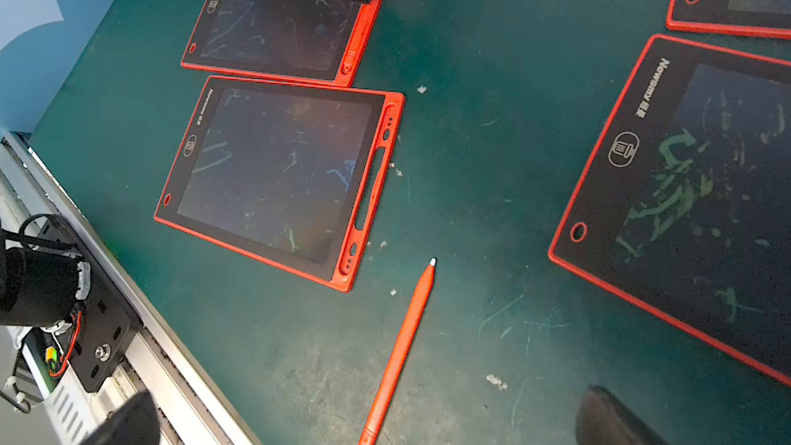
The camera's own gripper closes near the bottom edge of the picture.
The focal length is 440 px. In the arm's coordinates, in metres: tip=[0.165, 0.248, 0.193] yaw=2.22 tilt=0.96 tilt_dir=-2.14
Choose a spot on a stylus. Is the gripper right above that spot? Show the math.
Stylus: at (429, 274)
Where the gripper would land: (506, 396)
Error right in the picture ≈ -0.040 m
Error up in the picture ≈ 0.067 m
Picture right, in the arm's axes = (cos(yaw), sin(yaw)) = (cos(2.22), sin(2.22)) = (-0.605, 0.797)
Picture up, in the arm's axes = (-sin(yaw), cos(yaw)) = (-0.797, -0.605)
Move = error right × picture right + error up × picture up = -0.040 × (-0.605, 0.797) + 0.067 × (-0.797, -0.605) = (-0.029, -0.072) m
Target = tip + move = (0.165, 0.248) + (-0.029, -0.072) = (0.136, 0.176) m
Length of the move = √((-0.029)² + (-0.072)²) = 0.078 m
Lined up (within 0.02 m)? 0.078 ≥ 0.02, so no
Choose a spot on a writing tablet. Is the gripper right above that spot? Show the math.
Writing tablet: at (771, 209)
Where the gripper would land: (506, 396)
Error right in the picture ≈ 0.139 m
Error up in the picture ≈ 0.083 m
Picture right, in the arm's axes = (cos(yaw), sin(yaw)) = (cos(2.22), sin(2.22)) = (-0.605, 0.797)
Picture up, in the arm's axes = (-sin(yaw), cos(yaw)) = (-0.797, -0.605)
Move = error right × picture right + error up × picture up = 0.139 × (-0.605, 0.797) + 0.083 × (-0.797, -0.605) = (-0.150, 0.061) m
Target = tip + move = (0.165, 0.248) + (-0.150, 0.061) = (0.015, 0.309) m
Length of the move = √((-0.150)² + 0.061²) = 0.162 m
Lined up (within 0.02 m)? 0.162 ≥ 0.02, so no
